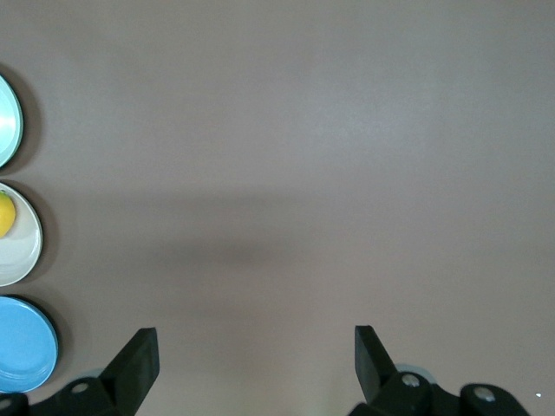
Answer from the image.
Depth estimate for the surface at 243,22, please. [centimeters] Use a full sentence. From the lens, the surface at 243,22 is about 52.5 cm away.
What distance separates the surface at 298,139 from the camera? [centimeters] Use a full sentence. The surface at 298,139 lies at roughly 55.0 cm from the camera.
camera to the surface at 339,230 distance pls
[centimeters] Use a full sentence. Seen from the camera, the surface at 339,230 lies at a depth of 57.1 cm.
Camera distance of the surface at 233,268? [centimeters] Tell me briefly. The depth at the surface at 233,268 is 59.6 cm.
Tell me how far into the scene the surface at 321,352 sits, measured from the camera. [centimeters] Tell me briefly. The depth at the surface at 321,352 is 61.3 cm.
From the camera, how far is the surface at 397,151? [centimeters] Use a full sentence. The surface at 397,151 lies at roughly 54.3 cm from the camera.
